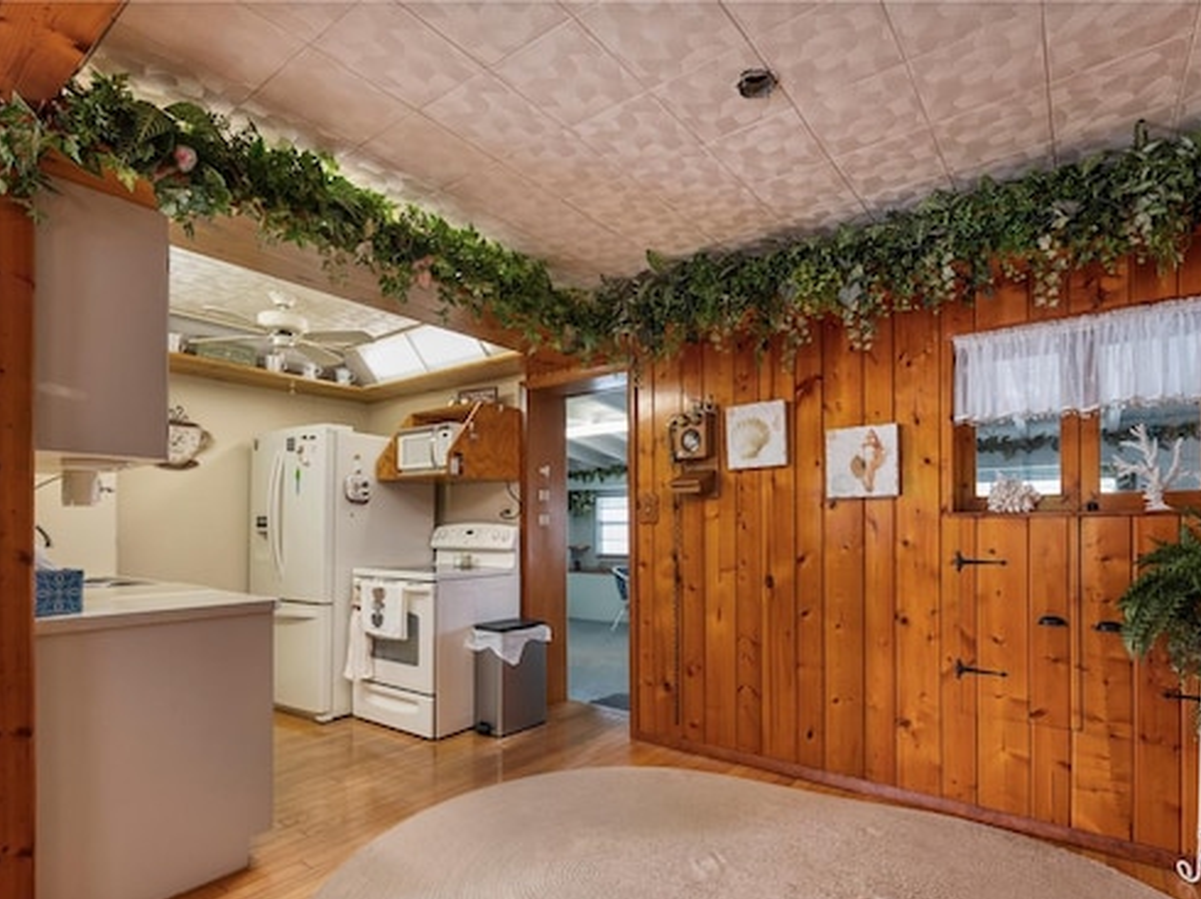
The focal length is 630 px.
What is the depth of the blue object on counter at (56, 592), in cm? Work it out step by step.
Edges: (59, 567), (59, 616)
Actual span: about 15.4 cm
Span in the image = 616 - 567 = 49 px
Depth = focal length * actual span / span in the image = 630 * 15.4 / 49 = 198.0 cm
